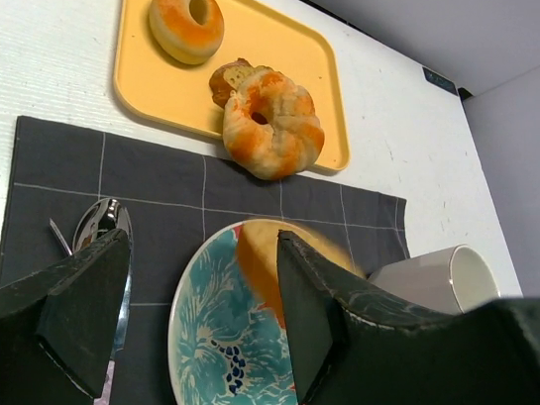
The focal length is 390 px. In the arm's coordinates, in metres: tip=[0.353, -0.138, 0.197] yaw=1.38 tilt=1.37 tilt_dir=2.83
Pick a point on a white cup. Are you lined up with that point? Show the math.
White cup: pixel (442, 276)
Where the gripper would land if lowered straight down: (82, 306)
Offset right in the image ≈ 0.291 m
Offset up in the image ≈ 0.040 m
Image right, in the arm's axes = (cos(yaw), sin(yaw)) = (cos(1.38), sin(1.38)) = (0.190, 0.982)
Image up, in the arm's axes = (-sin(yaw), cos(yaw)) = (-0.982, 0.190)
Move = offset right × image right + offset up × image up = 0.291 × (0.190, 0.982) + 0.040 × (-0.982, 0.190) = (0.016, 0.293) m
New position = tip + move = (0.353, -0.138) + (0.016, 0.293) = (0.369, 0.155) m
Length of the move = √(0.016² + 0.293²) = 0.293 m
Lined up (within 0.02 m)? 0.293 ≥ 0.02, so no
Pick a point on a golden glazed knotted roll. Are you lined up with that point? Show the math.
Golden glazed knotted roll: pixel (270, 137)
Where the gripper would land if lowered straight down: (82, 306)
Offset right in the image ≈ 0.142 m
Offset up in the image ≈ 0.170 m
Image right, in the arm's axes = (cos(yaw), sin(yaw)) = (cos(1.38), sin(1.38)) = (0.190, 0.982)
Image up, in the arm's axes = (-sin(yaw), cos(yaw)) = (-0.982, 0.190)
Move = offset right × image right + offset up × image up = 0.142 × (0.190, 0.982) + 0.170 × (-0.982, 0.190) = (-0.140, 0.172) m
New position = tip + move = (0.353, -0.138) + (-0.140, 0.172) = (0.213, 0.034) m
Length of the move = √((-0.140)² + 0.172²) = 0.222 m
Lined up (within 0.02 m)? 0.222 ≥ 0.02, so no
